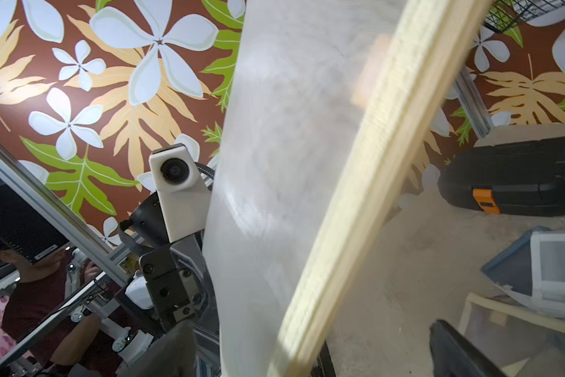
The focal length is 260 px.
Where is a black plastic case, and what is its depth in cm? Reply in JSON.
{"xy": [533, 178], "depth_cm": 43.0}
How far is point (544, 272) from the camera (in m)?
0.341
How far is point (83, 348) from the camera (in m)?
1.058
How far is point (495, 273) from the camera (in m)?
0.416
